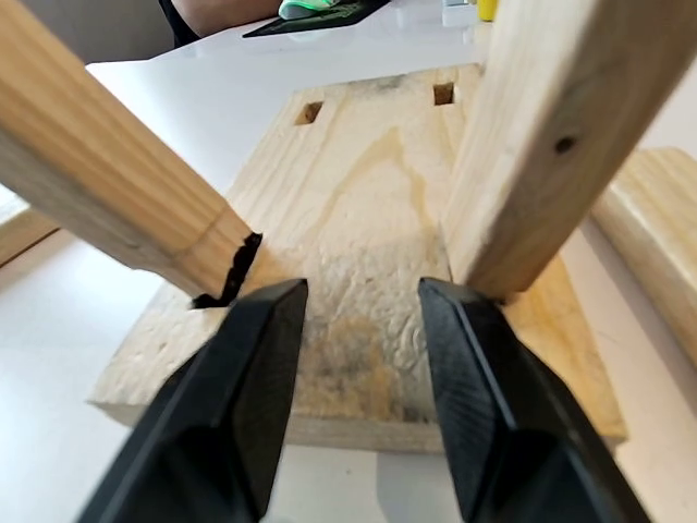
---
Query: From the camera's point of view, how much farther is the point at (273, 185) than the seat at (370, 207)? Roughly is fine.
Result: 3 cm.
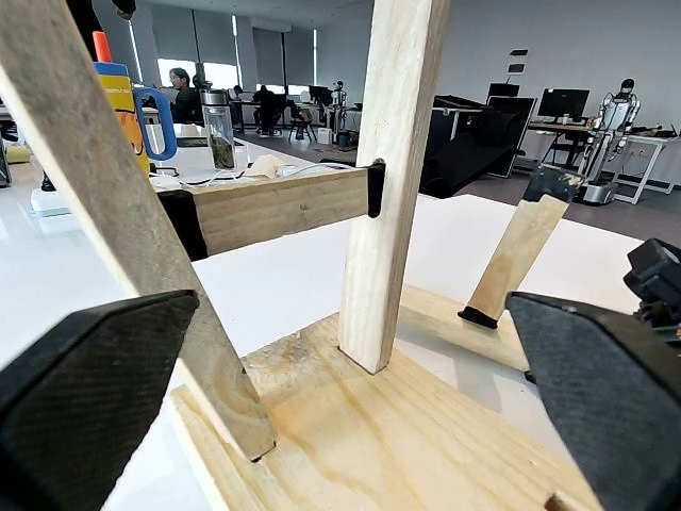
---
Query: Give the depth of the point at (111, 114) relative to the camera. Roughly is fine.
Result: 8 cm.
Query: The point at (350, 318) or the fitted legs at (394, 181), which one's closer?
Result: The fitted legs at (394, 181).
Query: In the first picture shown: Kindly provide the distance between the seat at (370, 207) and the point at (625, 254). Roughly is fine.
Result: 10 cm.
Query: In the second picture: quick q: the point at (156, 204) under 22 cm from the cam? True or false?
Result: True.
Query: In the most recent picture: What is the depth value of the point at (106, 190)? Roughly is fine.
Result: 9 cm.
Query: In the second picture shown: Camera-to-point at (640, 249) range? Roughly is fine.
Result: 19 cm.
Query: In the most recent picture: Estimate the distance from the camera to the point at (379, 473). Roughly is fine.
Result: 15 cm.
